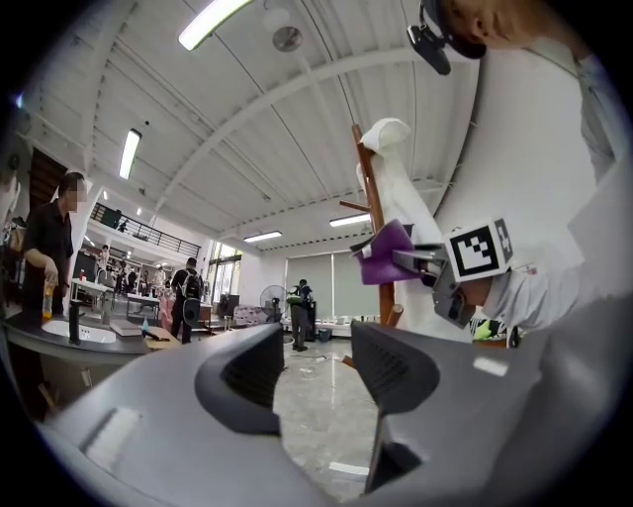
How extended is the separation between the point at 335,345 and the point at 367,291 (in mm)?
1603

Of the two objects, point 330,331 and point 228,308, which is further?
point 228,308

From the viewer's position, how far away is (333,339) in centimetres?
364.4

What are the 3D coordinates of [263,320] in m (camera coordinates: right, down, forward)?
(-1.527, 1.906, 3.758)

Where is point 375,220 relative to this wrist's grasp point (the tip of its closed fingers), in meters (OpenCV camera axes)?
(0.129, -0.129, 0.235)

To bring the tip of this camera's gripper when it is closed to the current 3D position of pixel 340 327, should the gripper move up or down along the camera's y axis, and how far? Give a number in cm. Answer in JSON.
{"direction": "down", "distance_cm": 197.7}

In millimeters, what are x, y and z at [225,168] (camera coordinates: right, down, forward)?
(-1377, -1213, 1809)

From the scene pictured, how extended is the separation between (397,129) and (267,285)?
4.82 meters

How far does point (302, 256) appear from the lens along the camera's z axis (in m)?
4.53

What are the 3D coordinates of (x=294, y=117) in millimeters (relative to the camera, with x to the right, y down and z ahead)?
(-260, -1415, 1245)

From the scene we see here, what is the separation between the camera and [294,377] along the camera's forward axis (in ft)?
5.29

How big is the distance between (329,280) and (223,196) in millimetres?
3350

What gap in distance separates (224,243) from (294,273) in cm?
229.2

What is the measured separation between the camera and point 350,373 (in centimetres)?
174.4

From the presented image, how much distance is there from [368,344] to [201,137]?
92.93 inches

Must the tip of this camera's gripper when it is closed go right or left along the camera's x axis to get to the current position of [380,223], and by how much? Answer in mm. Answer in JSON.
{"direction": "right", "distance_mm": 140}

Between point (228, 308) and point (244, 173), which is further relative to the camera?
point (228, 308)

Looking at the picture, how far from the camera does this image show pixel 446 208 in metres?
2.22

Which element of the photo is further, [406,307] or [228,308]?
[228,308]

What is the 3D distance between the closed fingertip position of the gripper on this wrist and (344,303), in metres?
4.14

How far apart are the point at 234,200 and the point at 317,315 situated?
356.4 centimetres

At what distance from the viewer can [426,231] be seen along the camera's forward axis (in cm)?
30.1

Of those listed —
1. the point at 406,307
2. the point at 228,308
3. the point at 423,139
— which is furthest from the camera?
the point at 228,308

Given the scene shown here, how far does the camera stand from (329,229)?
12.277 feet

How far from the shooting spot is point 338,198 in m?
2.56

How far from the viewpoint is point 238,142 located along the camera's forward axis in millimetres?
1452

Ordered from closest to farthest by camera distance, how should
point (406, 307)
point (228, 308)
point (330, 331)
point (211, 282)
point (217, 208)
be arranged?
point (406, 307) < point (217, 208) < point (330, 331) < point (228, 308) < point (211, 282)
